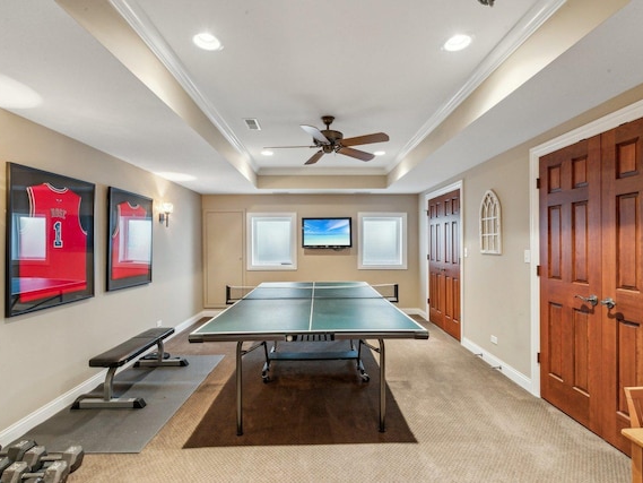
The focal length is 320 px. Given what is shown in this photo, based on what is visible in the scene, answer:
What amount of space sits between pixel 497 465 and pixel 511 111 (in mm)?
2464

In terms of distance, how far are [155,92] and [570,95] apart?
2756 mm

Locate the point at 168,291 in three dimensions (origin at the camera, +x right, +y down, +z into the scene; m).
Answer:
(-2.34, 0.77, 4.91)

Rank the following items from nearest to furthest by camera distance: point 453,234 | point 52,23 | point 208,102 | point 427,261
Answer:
1. point 52,23
2. point 208,102
3. point 453,234
4. point 427,261

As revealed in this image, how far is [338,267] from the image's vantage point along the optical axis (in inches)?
249

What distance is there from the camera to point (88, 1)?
150cm

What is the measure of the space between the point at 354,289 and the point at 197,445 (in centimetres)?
252

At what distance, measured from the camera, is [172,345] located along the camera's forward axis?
4.60 m

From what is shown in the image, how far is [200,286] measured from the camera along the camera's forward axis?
622 centimetres

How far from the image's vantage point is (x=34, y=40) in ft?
4.99

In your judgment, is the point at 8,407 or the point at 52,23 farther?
the point at 8,407

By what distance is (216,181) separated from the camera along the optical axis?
16.2 feet

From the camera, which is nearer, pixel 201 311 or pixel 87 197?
pixel 87 197

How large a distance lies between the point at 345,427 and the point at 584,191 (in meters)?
2.59

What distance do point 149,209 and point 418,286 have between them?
4909mm

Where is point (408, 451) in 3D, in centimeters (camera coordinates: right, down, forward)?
(60, 144, 217)

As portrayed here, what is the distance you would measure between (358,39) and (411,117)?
1483 mm

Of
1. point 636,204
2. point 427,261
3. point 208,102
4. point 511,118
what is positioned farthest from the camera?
point 427,261

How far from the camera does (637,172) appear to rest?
1.99 metres

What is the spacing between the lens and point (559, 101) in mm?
2184

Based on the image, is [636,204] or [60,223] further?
[60,223]

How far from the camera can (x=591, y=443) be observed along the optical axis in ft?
7.26

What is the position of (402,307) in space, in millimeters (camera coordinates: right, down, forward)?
(1635, 1315, 6321)
